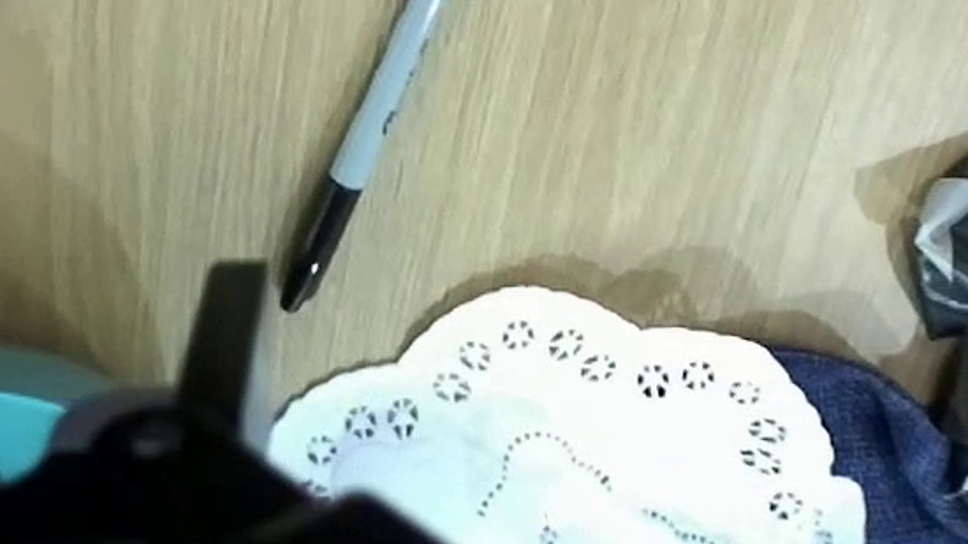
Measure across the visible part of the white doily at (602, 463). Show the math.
True size ≈ 21.1 cm
Opposite edges: (314, 389), (863, 530)
Size in pixels = √((863 - 314)² + (530 - 389)²) = 567 px
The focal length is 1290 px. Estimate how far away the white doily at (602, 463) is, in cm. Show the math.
Distance = focal length × true size / size in pixels = 1290 × 21.1 / 567 = 48.0 cm
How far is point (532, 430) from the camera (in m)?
0.468
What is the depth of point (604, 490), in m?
0.476
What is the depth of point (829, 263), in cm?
46.3
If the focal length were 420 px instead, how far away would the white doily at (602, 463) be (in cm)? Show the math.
Distance = focal length × true size / size in pixels = 420 × 21.1 / 567 = 15.6 cm
